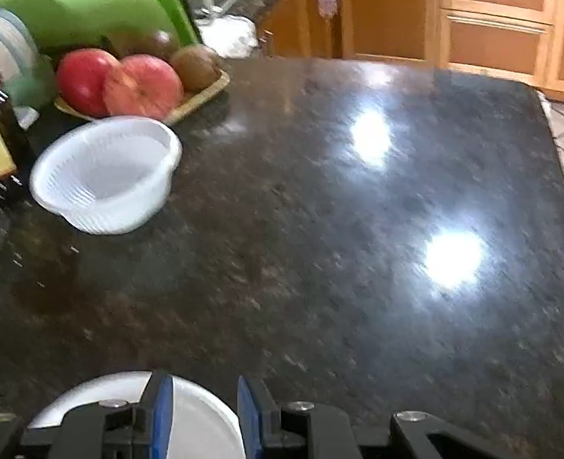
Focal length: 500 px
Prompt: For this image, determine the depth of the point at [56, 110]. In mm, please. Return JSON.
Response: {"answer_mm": 616}

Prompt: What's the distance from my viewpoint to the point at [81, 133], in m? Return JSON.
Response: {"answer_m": 0.452}

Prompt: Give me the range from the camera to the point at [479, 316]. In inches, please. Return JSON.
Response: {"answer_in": 13.5}

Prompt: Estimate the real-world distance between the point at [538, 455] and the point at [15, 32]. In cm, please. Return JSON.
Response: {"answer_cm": 71.8}

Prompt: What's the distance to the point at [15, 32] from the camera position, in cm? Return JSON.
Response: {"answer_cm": 57.1}

